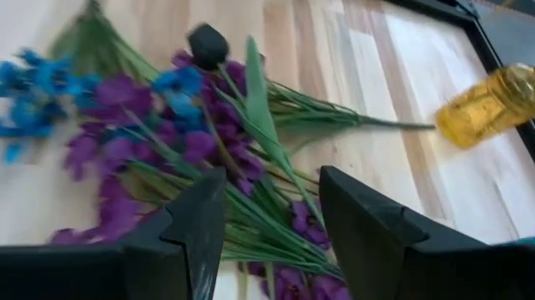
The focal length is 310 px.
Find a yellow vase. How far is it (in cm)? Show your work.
Position in the image: (491, 102)
Endpoints: (485, 77), (509, 128)
Size in the image = √((509 - 485)² + (128 - 77)²) = 56 px
Real size ≈ 6.5 cm
Distance from the camera = focal length × real size / size in the image = 310 × 6.5 / 56 = 36.0 cm
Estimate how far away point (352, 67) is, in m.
0.407
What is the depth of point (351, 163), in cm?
32.3
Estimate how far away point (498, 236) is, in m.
0.339
